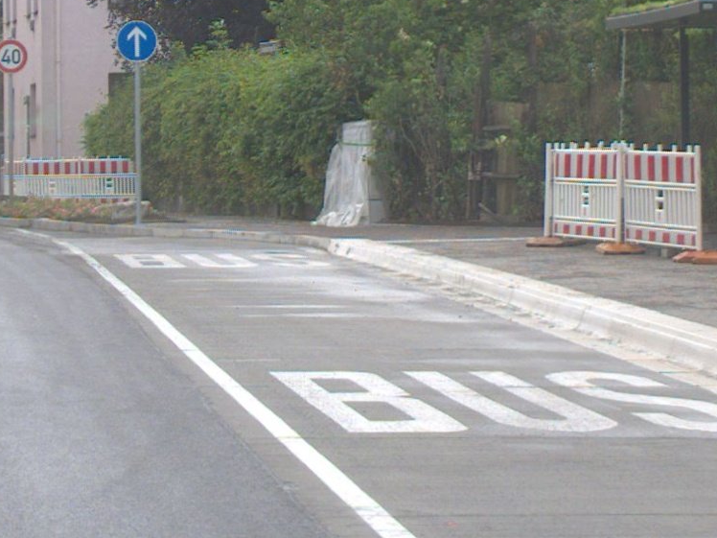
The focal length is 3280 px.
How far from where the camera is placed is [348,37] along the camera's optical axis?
4677cm

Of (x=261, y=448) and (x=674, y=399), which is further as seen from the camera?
(x=674, y=399)

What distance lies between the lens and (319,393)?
18794mm

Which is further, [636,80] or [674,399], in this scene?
[636,80]

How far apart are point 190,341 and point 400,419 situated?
233 inches

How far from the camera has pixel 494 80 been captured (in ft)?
145

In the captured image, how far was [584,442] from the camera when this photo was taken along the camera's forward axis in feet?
52.6

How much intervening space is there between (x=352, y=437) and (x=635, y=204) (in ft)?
58.9

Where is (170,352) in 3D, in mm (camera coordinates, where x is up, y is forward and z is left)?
(-556, 22029, 1260)

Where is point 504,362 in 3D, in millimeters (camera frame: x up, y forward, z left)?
(-597, 21223, -936)

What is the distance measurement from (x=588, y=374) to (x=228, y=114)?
120 ft

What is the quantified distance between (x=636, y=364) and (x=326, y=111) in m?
27.2

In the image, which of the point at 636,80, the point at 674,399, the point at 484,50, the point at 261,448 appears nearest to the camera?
the point at 261,448

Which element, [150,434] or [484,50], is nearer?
[150,434]

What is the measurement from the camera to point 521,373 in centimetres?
2012

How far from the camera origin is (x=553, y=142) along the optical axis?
42.7 meters

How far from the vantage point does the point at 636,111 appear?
1622 inches

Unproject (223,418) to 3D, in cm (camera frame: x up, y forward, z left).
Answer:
(-78, 1718, 70)

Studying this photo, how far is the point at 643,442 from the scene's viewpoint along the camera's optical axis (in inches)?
630

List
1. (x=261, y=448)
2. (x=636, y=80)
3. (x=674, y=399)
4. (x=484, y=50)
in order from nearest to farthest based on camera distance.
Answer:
(x=261, y=448) → (x=674, y=399) → (x=636, y=80) → (x=484, y=50)

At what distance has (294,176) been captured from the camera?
50656 mm

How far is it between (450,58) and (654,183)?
12.2 meters

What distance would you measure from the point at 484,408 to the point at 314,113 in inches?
1231
